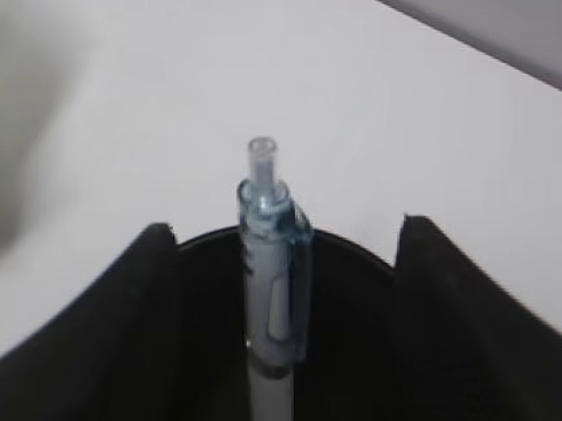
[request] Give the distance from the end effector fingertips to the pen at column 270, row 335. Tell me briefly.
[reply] About 1.1 inches from the pen at column 270, row 335.
